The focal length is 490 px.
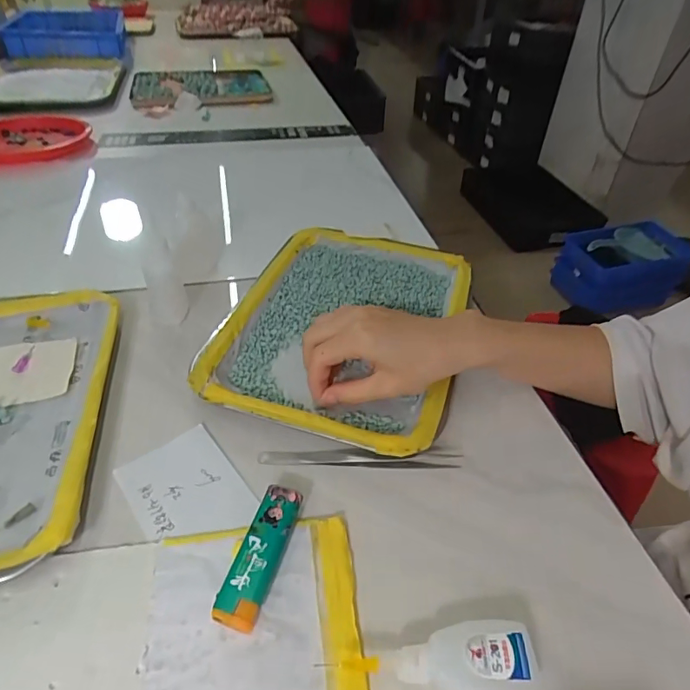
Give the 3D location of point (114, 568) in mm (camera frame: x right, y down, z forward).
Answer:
(-130, 126, 278)

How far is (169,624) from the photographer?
0.255 meters

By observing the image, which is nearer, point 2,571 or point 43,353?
point 2,571

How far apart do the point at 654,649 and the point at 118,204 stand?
207.3 centimetres

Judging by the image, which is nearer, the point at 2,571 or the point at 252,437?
the point at 2,571

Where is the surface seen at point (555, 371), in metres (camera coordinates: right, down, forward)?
(0.156, 0.020, 0.367)

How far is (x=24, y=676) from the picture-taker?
238 mm

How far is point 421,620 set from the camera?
26.4cm

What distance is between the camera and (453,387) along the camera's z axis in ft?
1.186

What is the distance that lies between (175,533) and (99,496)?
0.057 m

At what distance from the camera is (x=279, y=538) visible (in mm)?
280

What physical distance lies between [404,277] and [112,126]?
77.0 centimetres

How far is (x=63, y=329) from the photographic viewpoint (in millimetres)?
429

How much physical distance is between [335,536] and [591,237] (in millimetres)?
1989

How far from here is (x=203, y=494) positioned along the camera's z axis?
31.7cm

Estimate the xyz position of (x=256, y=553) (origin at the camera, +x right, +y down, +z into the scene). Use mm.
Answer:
(-49, 115, 273)

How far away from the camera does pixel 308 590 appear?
0.888 ft

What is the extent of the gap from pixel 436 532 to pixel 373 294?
23.2 centimetres

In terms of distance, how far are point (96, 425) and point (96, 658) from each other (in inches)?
5.62

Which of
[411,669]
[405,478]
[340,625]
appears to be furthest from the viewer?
[405,478]

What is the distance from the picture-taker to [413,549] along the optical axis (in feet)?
0.972

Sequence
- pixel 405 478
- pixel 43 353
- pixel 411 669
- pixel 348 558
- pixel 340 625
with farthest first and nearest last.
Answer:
pixel 43 353, pixel 405 478, pixel 348 558, pixel 340 625, pixel 411 669
